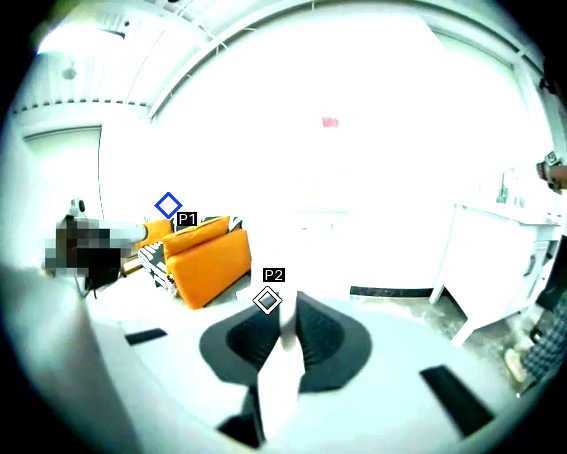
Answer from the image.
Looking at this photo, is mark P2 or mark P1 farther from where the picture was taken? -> mark P1
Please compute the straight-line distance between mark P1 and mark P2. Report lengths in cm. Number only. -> 266
